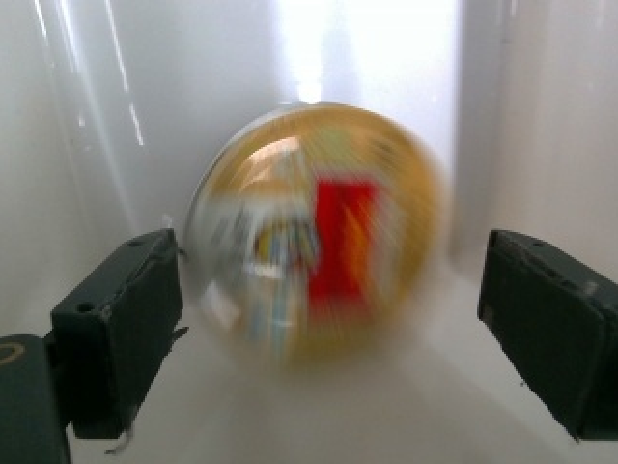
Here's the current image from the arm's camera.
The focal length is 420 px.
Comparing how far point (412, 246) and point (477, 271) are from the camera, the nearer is point (412, 246).
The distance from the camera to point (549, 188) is 17.5 centimeters.
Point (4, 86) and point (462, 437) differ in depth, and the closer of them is point (4, 86).
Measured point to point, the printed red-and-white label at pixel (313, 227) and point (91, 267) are 8.2 centimeters apart.
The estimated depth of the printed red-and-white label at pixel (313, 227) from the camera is 13.0 centimeters.
